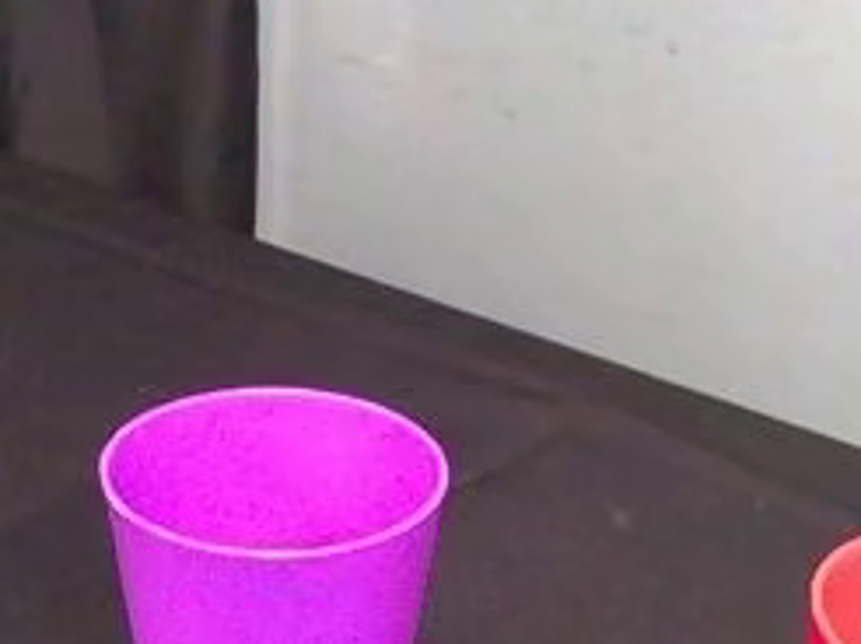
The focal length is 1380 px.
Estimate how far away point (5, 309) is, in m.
0.532
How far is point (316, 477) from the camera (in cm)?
28.6
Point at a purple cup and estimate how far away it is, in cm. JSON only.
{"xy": [267, 509], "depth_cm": 29.0}
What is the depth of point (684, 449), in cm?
43.6
